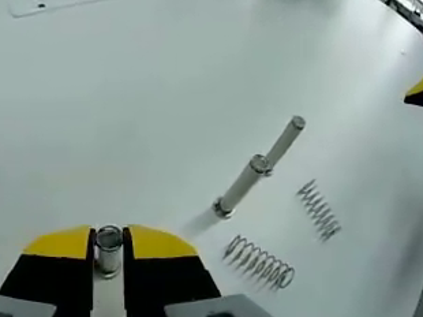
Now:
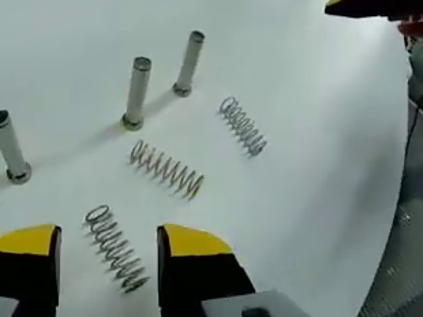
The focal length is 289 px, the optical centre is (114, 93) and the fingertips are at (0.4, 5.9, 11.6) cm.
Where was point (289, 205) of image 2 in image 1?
[351, 286]
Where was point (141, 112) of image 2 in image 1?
[230, 197]
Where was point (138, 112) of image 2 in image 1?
[233, 203]
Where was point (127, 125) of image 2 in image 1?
[218, 211]
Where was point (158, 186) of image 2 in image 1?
[249, 278]
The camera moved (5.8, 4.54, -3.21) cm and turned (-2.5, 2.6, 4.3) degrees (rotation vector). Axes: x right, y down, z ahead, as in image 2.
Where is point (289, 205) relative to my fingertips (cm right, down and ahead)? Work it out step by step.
Match in image 1: (351, 286)
Lens distortion: too large to triangulate
Depth ≈ 17.0 cm
Right of the camera ≈ 12.7 cm
Down from the camera ≈ 8.1 cm
From the fingertips = (right, down, depth) − fingertips = (12.7, 8.1, 17.0) − (0.4, 5.9, 11.6) = (12.3, 2.2, 5.4) cm
Is that point where the fingertips would close? no
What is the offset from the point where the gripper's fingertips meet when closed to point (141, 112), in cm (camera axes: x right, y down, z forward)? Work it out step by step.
Match in image 1: (230, 197)
Lens distortion: too large to triangulate
Depth ≈ 20.9 cm
Right of the camera = (x − centre x) × depth ÷ focal length = (141 − 114) × 20.9 ÷ 289 = 2.0 cm
Down from the camera = (y − centre y) × depth ÷ focal length = (112 − 93) × 20.9 ÷ 289 = 1.4 cm
From the fingertips = (right, down, depth) − fingertips = (2.0, 1.4, 20.9) − (0.4, 5.9, 11.6) = (1.6, -4.5, 9.3) cm
Is that point where the fingertips would close? no
